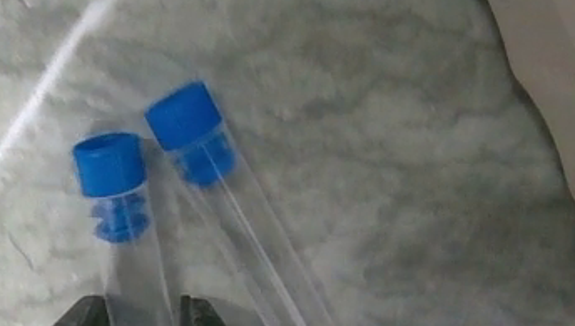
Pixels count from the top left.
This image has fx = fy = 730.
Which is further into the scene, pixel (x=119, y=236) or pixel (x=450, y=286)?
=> pixel (x=450, y=286)
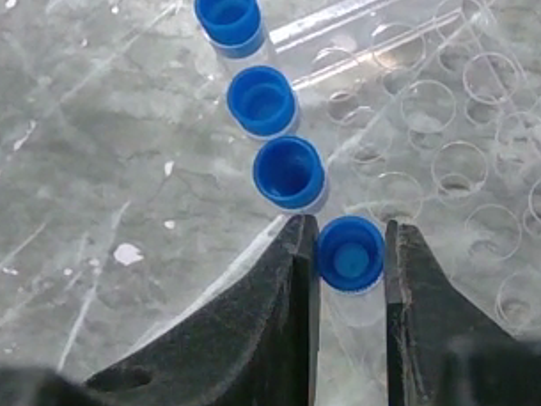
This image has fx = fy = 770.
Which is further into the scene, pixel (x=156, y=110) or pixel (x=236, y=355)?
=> pixel (x=156, y=110)
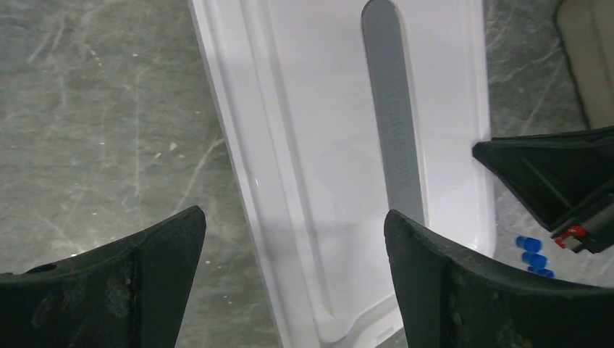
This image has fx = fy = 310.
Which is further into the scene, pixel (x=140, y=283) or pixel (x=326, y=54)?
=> pixel (x=326, y=54)
